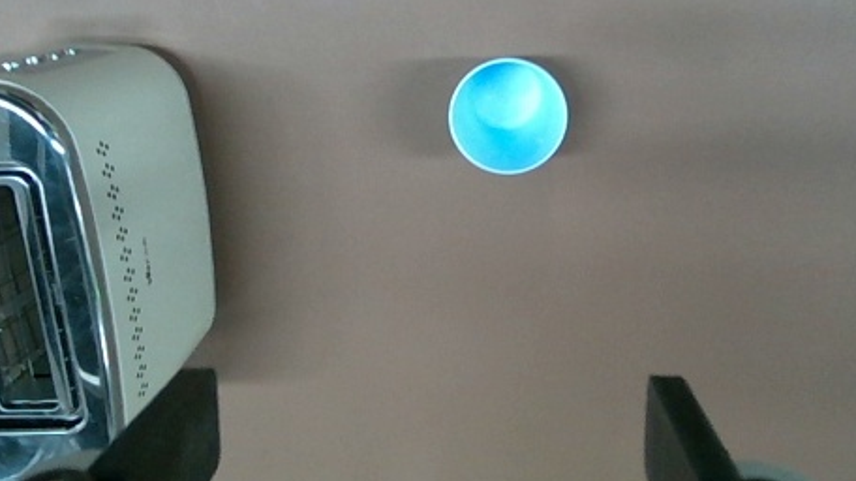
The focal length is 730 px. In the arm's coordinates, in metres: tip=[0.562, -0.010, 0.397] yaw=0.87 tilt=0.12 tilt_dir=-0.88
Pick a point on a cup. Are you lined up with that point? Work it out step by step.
Cup: at (507, 111)
Going straight down, the gripper lands at: (476, 113)
Gap right in the picture ≈ 0.023 m
Gap up in the picture ≈ 0.000 m
Picture right, in the arm's axes = (cos(yaw), sin(yaw)) = (cos(0.87), sin(0.87)) = (0.645, 0.764)
Picture up, in the arm's axes = (-sin(yaw), cos(yaw)) = (-0.764, 0.645)
Move = gap right × picture right + gap up × picture up = 0.023 × (0.645, 0.764) + 0.000 × (-0.764, 0.645) = (0.015, 0.018) m
New position = tip + move = (0.562, -0.010) + (0.015, 0.018) = (0.577, 0.008) m
Length of the move = √(0.015² + 0.018²) = 0.023 m
Lined up (within 0.02 m)? 0.023 ≥ 0.02, so no
